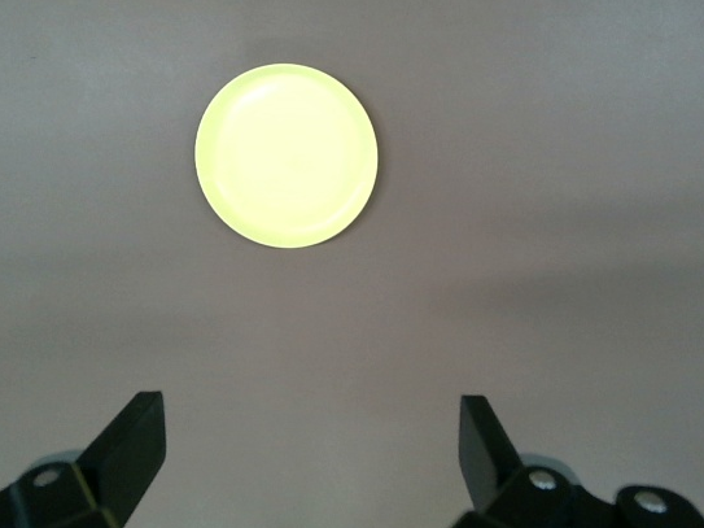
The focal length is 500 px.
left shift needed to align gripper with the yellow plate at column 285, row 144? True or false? True
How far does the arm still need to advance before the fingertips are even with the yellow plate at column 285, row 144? About 36.7 cm
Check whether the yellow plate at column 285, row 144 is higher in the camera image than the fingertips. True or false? True
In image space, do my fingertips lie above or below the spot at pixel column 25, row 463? Above
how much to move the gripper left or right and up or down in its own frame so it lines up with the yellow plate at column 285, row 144 5.2 cm to the left; 10.1 cm up
